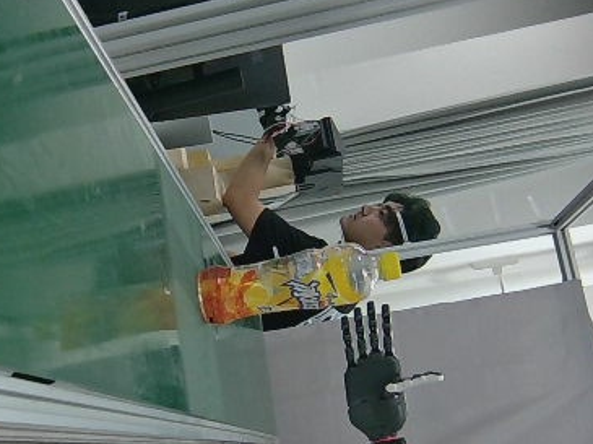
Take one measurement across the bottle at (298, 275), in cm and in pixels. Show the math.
Actual span ≈ 6.7 cm
Endpoints: (295, 252), (303, 308)
Span in the image = √((303 − 295)² + (308 − 252)²) = 57 px
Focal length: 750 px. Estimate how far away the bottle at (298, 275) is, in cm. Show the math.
Depth = focal length × actual span ÷ span in the image = 750 × 6.7 ÷ 57 = 88.2 cm
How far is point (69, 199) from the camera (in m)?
0.408
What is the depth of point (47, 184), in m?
0.374
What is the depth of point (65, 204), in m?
0.401
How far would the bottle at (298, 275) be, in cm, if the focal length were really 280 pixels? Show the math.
Depth = focal length × actual span ÷ span in the image = 280 × 6.7 ÷ 57 = 32.9 cm
